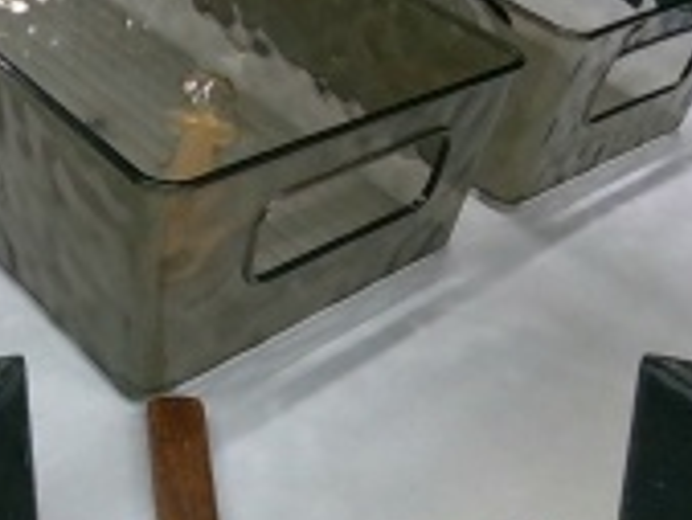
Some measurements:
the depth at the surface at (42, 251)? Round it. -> 0.25 metres
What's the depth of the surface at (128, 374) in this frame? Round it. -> 0.24 metres
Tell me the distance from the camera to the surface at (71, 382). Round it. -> 0.25 metres
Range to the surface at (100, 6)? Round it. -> 0.43 metres
